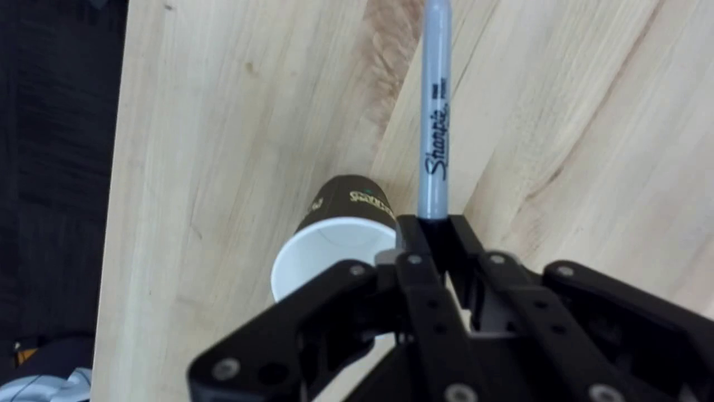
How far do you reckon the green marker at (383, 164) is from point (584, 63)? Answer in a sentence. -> I can't find the green marker in this picture.
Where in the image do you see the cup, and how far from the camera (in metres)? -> (354, 195), 0.276 metres
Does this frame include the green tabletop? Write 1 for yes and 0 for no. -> 0
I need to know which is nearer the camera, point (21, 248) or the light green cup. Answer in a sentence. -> No light green cup in view, so I can't say.
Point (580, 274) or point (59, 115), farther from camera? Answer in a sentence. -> It's point (59, 115).
